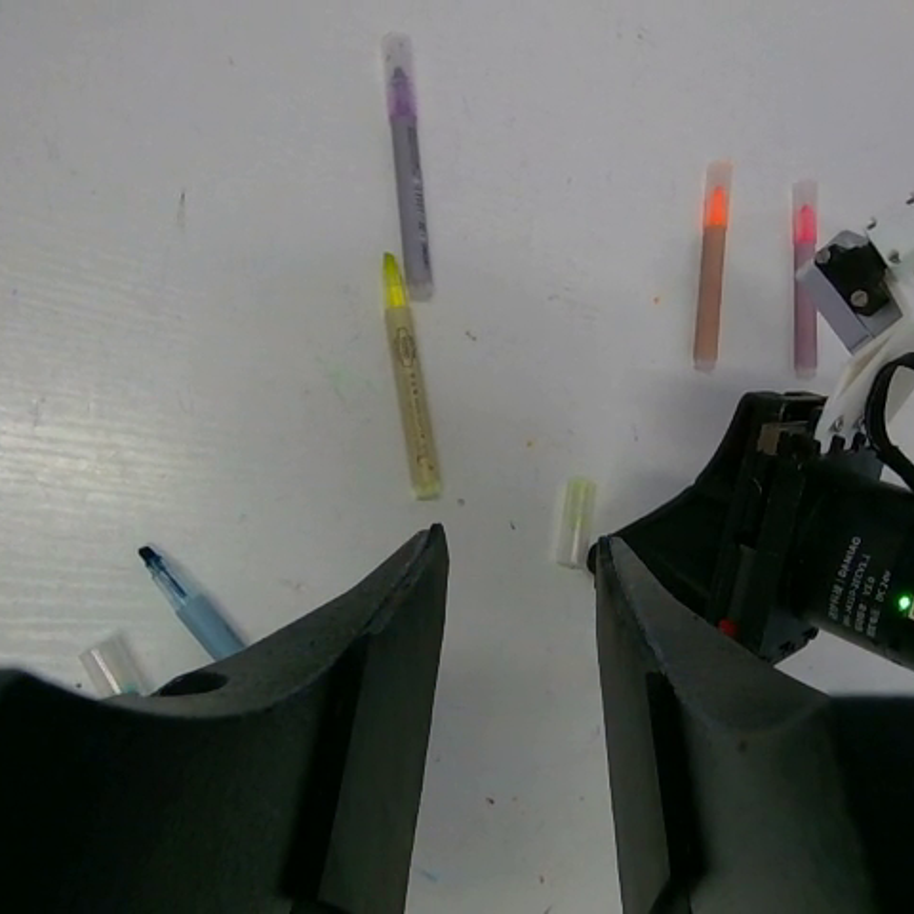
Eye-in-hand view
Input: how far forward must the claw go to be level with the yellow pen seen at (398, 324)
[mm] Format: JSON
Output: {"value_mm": 164}
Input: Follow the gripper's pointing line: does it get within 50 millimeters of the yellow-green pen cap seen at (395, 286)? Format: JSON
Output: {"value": false}
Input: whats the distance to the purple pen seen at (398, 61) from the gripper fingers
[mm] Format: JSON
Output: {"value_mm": 286}
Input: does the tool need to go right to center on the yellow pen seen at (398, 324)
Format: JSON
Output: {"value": false}
